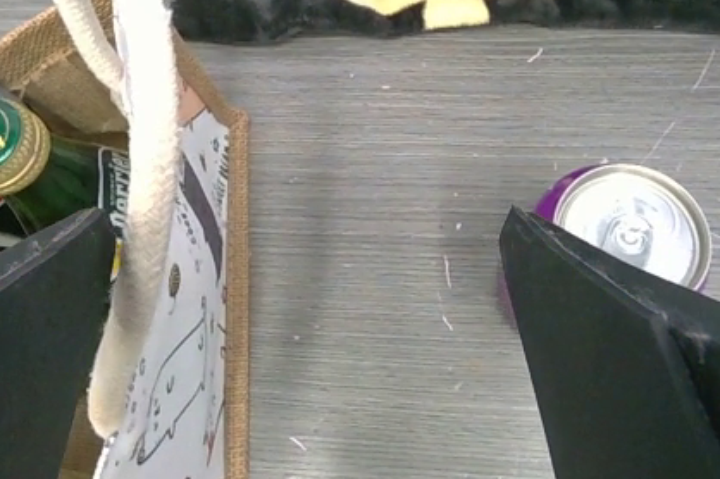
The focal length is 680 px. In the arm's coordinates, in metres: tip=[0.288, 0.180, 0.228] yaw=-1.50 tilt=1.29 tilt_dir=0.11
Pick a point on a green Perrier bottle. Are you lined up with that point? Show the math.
Green Perrier bottle: pixel (50, 176)
Where the gripper would land if lowered straight down: (367, 347)
Gap right in the picture ≈ -0.091 m
Gap up in the picture ≈ 0.036 m
Picture right, in the arm's axes = (cos(yaw), sin(yaw)) = (cos(-1.50), sin(-1.50)) = (0.071, -0.997)
Picture up, in the arm's axes = (-sin(yaw), cos(yaw)) = (0.997, 0.071)
Move = gap right × picture right + gap up × picture up = -0.091 × (0.071, -0.997) + 0.036 × (0.997, 0.071) = (0.029, 0.093) m
Goal = tip + move = (0.288, 0.180) + (0.029, 0.093) = (0.317, 0.273) m
Distance to move = √(0.029² + 0.093²) = 0.097 m
Lined up (within 0.02 m)? 0.097 ≥ 0.02, so no
